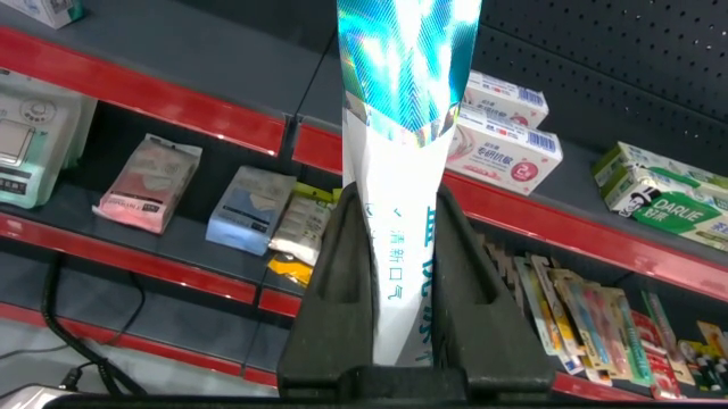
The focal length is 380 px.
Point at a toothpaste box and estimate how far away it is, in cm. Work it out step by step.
Position in the image: (504, 153)
Opposite edges: (494, 184), (514, 123)
Size in pixels = sqrt((514 - 494)^2 + (184 - 123)^2) = 64 px
Physical size: about 6.8 cm
Depth = focal length * physical size / size in pixels = 380 * 6.8 / 64 = 40.4 cm
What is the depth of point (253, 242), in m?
0.74
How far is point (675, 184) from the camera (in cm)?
43.8
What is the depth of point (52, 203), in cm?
71.5
